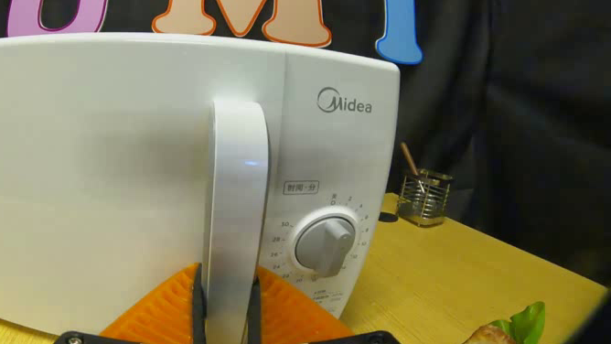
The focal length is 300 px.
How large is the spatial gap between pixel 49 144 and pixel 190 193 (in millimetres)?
70

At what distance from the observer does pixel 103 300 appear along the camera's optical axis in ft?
0.401

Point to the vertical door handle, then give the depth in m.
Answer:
[239, 174], 0.097 m

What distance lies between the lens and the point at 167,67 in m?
0.102

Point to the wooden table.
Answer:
[461,265]

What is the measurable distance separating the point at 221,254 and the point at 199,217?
32 mm

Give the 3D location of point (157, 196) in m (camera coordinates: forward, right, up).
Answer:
(0.117, -0.064, -0.013)

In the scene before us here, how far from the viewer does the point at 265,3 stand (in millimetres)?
446

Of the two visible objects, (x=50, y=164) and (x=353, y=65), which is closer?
(x=50, y=164)

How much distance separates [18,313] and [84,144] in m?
0.160

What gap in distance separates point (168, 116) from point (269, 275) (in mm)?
94

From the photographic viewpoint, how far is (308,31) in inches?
19.55

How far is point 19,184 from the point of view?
0.288 feet

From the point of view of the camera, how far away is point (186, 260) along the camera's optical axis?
0.132 metres

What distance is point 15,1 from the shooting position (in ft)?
0.880

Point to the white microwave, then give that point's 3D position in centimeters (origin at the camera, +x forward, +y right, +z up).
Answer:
(49, 174), at (9.4, -11.2, -0.5)

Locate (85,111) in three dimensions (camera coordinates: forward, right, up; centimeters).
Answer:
(9.3, -9.0, 2.8)

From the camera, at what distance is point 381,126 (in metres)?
0.151

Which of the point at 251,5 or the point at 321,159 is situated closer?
the point at 321,159

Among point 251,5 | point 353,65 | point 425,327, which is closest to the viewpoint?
point 353,65
